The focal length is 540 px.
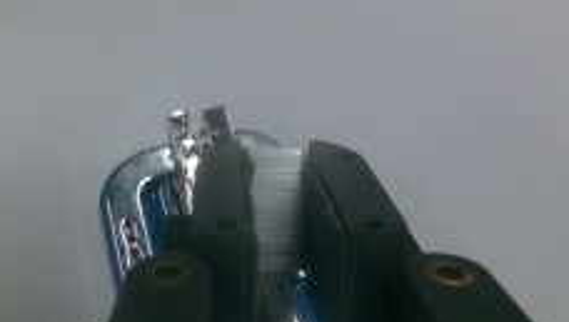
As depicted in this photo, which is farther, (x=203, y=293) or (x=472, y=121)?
(x=472, y=121)

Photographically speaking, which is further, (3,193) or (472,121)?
(472,121)

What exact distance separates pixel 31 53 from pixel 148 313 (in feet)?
0.47

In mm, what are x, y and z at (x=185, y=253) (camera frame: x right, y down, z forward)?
(-14, 13, 73)

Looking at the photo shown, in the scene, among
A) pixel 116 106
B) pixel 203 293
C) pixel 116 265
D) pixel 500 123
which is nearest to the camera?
pixel 203 293

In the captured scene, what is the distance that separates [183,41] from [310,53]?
0.04m

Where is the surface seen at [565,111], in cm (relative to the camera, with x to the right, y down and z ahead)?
(9.7, -1.7, 19.9)

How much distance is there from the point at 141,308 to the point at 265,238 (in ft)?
0.12

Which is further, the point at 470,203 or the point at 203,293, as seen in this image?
the point at 470,203

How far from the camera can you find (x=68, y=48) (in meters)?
0.18

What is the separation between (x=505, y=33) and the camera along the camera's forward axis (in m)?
0.21

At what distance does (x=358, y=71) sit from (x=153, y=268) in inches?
5.45

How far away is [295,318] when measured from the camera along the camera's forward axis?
0.352ft

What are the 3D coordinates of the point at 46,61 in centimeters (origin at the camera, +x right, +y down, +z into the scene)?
(-8.1, -3.4, 17.5)

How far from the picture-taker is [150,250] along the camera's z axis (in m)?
0.14

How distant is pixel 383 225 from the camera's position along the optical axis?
77 mm

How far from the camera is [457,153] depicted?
0.18m

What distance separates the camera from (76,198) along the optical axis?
15.8 cm

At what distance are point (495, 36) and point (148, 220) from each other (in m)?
0.15

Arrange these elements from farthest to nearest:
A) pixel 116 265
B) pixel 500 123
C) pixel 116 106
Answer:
1. pixel 500 123
2. pixel 116 106
3. pixel 116 265

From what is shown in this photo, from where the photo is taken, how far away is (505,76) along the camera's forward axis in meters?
0.20

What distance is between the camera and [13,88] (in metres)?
0.17

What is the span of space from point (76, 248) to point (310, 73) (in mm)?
96
